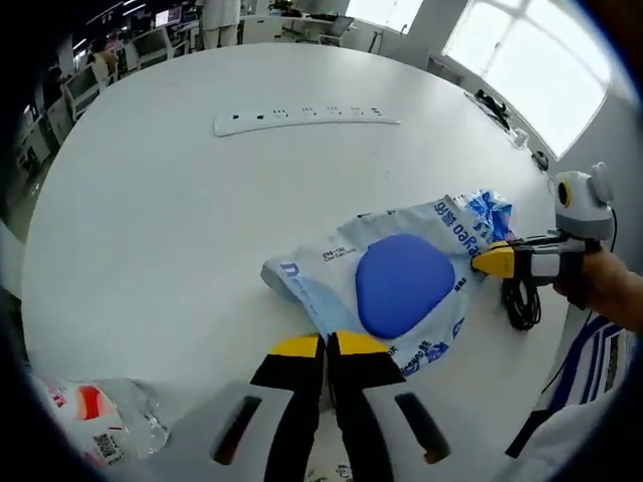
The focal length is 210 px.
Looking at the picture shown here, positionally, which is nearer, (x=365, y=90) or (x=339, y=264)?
(x=339, y=264)

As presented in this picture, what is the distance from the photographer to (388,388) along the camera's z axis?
2.39 inches

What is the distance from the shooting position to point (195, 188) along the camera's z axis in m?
0.171

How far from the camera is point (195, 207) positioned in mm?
162

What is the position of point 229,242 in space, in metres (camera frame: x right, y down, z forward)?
(-0.078, 0.003, 0.157)

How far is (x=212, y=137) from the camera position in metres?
0.206

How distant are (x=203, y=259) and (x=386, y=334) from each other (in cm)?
14.5

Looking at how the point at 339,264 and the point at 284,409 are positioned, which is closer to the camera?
the point at 284,409

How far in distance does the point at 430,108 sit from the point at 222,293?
0.576 metres

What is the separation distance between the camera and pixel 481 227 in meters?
0.195

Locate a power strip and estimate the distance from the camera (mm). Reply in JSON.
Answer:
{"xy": [306, 116], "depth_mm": 259}

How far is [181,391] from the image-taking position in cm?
9.4

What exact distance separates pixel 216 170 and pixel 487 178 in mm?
467

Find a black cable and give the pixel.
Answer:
(522, 300)

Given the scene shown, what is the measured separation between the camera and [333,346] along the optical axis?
9.7cm

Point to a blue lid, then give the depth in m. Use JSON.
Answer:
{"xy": [386, 286], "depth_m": 0.140}

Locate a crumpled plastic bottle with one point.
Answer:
(85, 422)

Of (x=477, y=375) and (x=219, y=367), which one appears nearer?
(x=219, y=367)

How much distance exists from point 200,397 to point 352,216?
20.0cm

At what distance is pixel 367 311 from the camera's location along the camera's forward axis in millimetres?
127

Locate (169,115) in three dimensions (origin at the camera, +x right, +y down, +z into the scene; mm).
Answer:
(-241, -187, 212)

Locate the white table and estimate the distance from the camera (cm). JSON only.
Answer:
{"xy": [171, 201], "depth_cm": 15.9}
